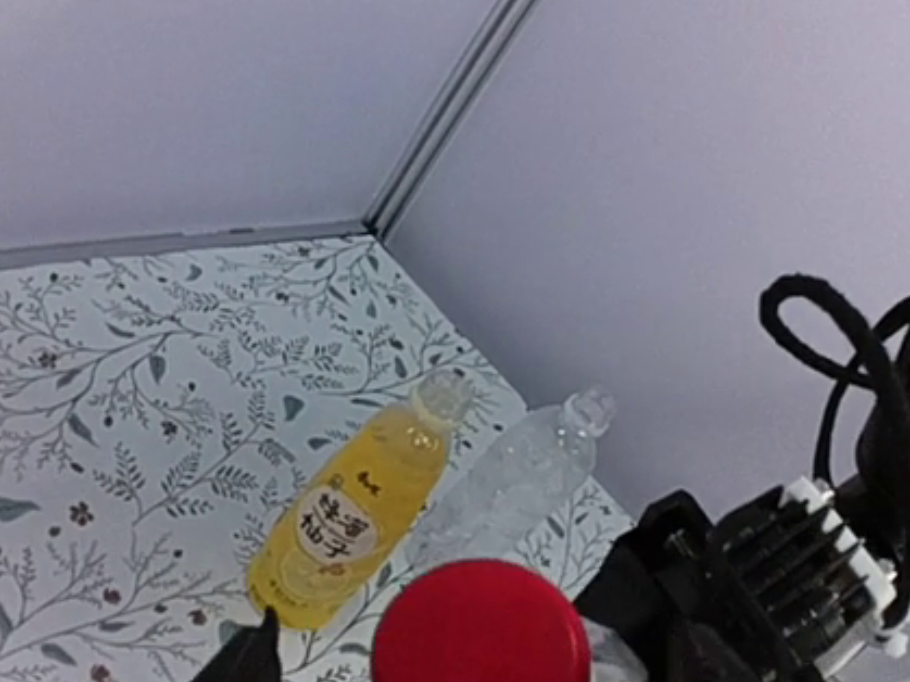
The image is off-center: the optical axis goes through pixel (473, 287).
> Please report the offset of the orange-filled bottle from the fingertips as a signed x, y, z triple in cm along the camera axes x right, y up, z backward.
(-5.9, -6.2, -28.5)
